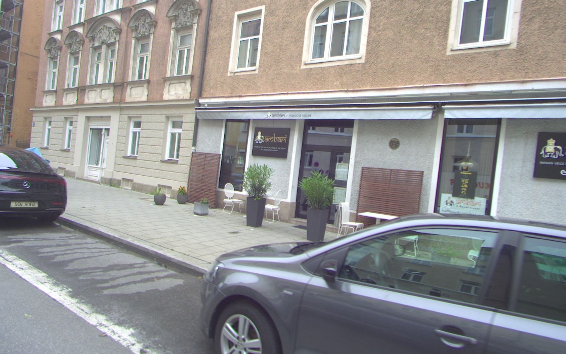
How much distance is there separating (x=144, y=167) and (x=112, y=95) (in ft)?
14.0

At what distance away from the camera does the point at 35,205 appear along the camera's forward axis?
613 centimetres

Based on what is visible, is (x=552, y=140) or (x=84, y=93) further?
(x=84, y=93)

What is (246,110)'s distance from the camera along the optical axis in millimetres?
10664

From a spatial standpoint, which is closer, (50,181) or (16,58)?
(50,181)

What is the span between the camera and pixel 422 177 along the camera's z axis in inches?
309

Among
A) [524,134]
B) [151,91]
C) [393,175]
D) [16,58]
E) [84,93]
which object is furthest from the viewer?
[16,58]

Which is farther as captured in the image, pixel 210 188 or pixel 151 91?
pixel 151 91

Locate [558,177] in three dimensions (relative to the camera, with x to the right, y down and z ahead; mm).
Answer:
(5558, -1, 6606)

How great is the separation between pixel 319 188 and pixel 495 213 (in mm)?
3865

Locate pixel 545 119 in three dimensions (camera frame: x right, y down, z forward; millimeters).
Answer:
(5429, -1139, 6795)

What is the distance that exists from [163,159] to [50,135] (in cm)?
1046

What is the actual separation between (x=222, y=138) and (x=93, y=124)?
9356mm

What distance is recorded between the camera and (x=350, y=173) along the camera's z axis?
354 inches

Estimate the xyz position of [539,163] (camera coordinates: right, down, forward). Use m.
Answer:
(5.29, -0.27, 6.75)

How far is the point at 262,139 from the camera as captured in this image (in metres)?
10.6

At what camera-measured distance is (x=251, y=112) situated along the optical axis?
10608mm

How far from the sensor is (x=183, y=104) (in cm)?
1272

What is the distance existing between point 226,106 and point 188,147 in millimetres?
2299

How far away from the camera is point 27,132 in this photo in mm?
22891

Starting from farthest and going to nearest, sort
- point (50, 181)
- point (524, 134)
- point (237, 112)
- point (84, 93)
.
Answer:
point (84, 93)
point (237, 112)
point (524, 134)
point (50, 181)

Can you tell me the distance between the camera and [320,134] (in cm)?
1260

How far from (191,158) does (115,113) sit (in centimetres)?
576
